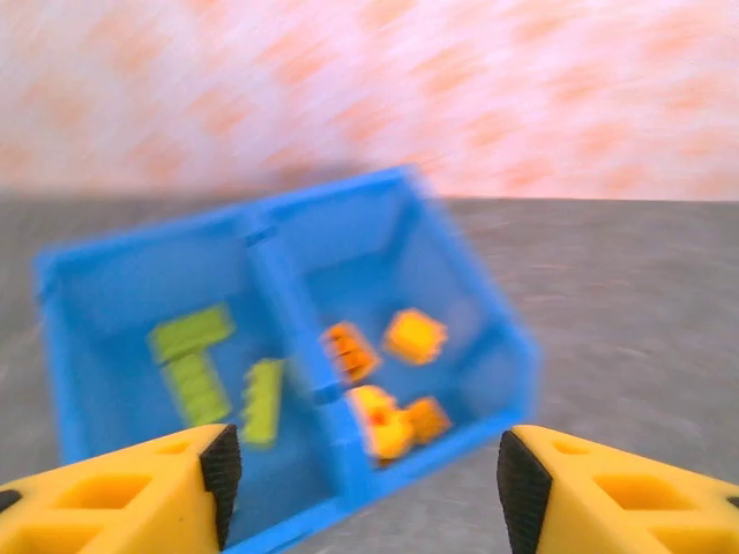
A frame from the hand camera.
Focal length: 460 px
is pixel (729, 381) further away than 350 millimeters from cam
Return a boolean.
true
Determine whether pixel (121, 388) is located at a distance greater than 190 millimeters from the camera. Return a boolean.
true
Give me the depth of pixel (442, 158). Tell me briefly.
By my estimate, pixel (442, 158) is 527 millimeters from the camera.
